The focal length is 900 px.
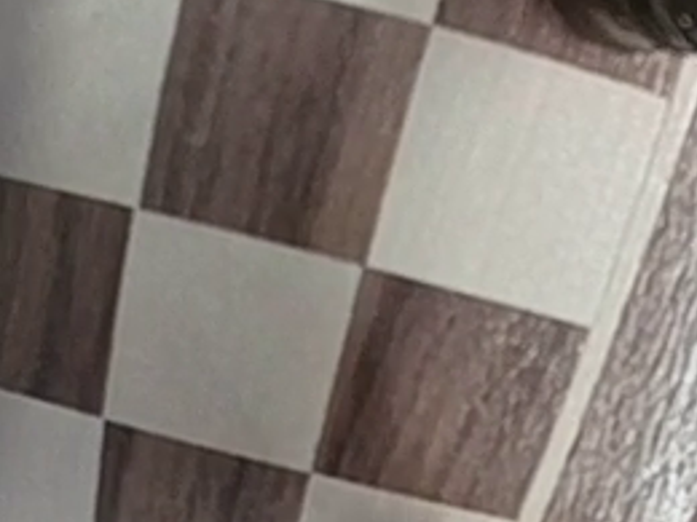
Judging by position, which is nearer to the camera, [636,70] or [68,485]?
[636,70]

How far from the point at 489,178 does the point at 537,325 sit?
0.020 m

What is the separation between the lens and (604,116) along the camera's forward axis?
104 mm

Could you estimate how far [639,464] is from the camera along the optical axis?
11.7 centimetres

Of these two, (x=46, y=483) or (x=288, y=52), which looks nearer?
(x=288, y=52)

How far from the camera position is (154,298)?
0.379ft

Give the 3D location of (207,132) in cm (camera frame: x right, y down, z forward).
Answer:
(-1.7, -1.6, 10.9)

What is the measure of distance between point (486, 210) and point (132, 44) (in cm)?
4.8

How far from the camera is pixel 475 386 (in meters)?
0.115

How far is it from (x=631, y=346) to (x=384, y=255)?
1.34 inches

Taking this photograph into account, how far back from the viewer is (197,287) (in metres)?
0.115

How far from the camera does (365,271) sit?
0.112 metres

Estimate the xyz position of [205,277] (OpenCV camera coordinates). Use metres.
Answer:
(-0.018, 0.002, 0.114)

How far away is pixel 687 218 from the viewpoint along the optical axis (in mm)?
106

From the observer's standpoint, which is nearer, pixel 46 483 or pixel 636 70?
pixel 636 70

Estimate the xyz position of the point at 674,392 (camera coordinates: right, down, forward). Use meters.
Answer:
(0.043, 0.017, 0.114)

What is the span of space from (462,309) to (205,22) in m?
0.047

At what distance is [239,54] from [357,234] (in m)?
0.026

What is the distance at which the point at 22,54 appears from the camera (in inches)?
4.24

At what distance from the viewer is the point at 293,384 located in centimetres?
11.7
